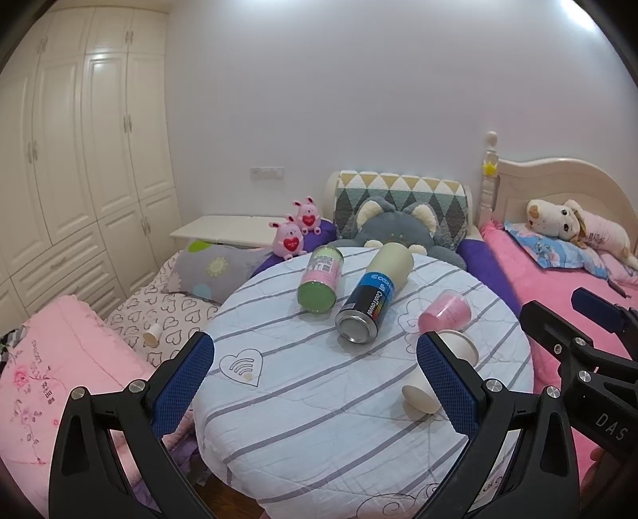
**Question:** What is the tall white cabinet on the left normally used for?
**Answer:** Storing clothes and belongings

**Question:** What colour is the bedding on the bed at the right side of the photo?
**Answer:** The bedding on the right is pink.

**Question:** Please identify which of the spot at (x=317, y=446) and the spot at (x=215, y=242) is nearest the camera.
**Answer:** spot at (x=317, y=446)

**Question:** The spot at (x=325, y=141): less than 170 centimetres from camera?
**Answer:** yes

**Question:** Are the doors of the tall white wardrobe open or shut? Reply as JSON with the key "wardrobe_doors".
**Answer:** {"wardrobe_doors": "shut"}

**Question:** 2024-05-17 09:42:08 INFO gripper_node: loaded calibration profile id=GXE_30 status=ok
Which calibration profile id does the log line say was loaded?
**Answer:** GXE_30

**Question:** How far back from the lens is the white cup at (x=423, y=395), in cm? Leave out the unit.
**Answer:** 20.8

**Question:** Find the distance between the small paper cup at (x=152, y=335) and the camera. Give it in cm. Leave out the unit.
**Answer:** 85.3

